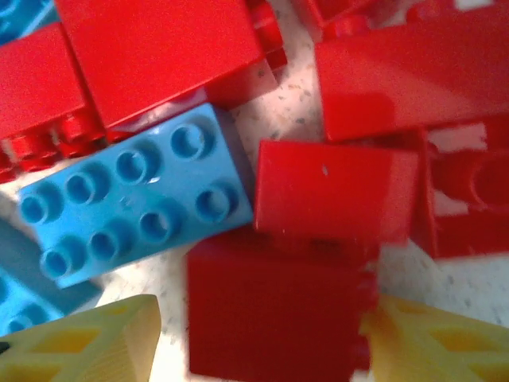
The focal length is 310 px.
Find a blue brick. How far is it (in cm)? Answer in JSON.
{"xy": [165, 189], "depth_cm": 8.1}
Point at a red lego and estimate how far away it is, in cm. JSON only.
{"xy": [156, 59], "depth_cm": 6.5}
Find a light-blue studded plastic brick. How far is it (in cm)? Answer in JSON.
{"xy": [21, 16], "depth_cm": 7.8}
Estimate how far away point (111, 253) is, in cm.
8.7
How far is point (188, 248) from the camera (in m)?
0.103
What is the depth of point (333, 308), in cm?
6.5
